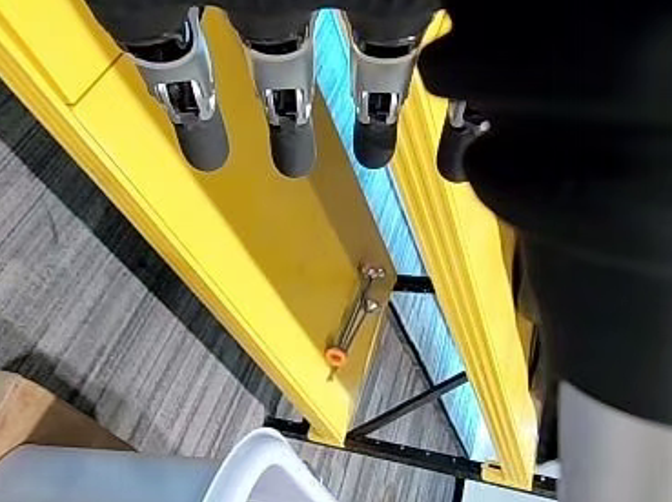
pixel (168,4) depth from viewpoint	9 cm.
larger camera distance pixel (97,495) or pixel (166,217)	Pixel (166,217).
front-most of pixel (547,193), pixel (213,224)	Pixel (547,193).
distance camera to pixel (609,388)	6 cm.
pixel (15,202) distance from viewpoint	65 cm.
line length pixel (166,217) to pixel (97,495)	30 cm.
